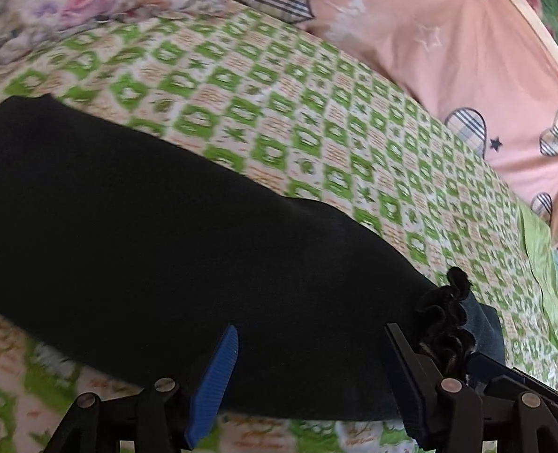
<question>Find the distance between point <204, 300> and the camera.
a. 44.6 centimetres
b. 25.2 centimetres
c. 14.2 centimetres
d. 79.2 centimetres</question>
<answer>c.</answer>
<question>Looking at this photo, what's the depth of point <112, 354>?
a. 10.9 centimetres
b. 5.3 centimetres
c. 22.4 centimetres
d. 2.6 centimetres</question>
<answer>a.</answer>
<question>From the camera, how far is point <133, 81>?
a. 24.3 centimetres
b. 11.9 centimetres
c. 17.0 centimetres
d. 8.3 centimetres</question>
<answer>a.</answer>
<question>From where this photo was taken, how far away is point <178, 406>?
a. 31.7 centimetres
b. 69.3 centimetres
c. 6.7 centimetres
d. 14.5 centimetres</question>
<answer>c.</answer>
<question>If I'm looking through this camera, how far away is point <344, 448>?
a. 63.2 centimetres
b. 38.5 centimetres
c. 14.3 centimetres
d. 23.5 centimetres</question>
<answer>c.</answer>
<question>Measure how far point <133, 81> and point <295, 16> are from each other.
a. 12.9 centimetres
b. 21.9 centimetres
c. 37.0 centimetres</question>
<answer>c.</answer>
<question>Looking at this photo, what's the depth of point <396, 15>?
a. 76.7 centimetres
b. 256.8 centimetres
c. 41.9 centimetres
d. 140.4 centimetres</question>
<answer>c.</answer>
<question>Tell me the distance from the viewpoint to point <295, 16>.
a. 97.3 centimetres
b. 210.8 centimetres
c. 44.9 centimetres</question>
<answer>c.</answer>
